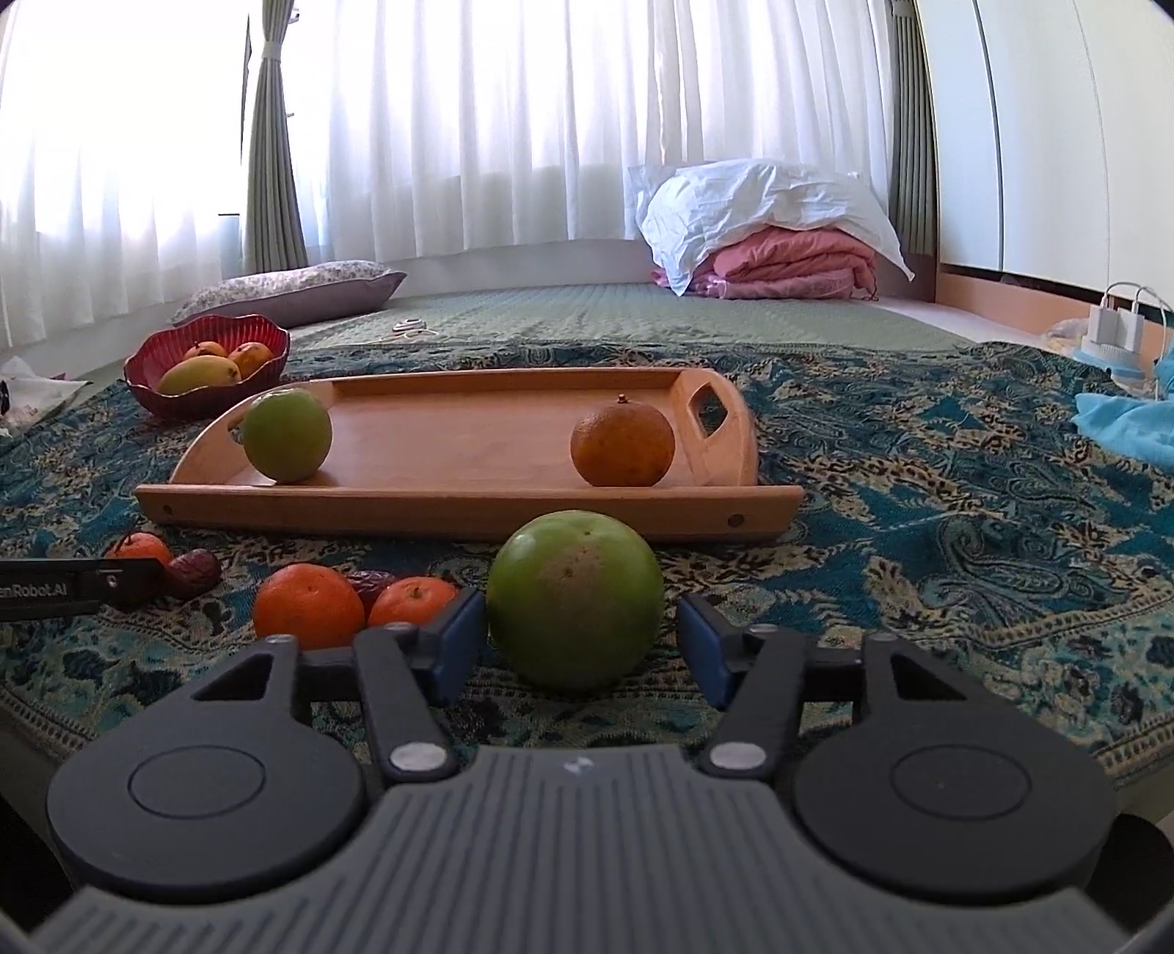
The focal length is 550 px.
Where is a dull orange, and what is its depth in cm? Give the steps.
Position in the image: (622, 450)
Opposite edges: (570, 440), (675, 440)
Size in the image = 675 - 570 = 105 px
Real size: about 5.2 cm
Depth = focal length * real size / size in the image = 550 * 5.2 / 105 = 27.2 cm
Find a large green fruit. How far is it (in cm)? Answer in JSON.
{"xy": [574, 599], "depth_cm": 13.1}
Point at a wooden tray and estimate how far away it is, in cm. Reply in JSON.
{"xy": [470, 448], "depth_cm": 34.8}
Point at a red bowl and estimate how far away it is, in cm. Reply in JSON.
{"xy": [206, 357], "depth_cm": 50.9}
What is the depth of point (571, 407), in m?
0.423
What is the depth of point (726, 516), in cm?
24.0
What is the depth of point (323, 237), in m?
1.693
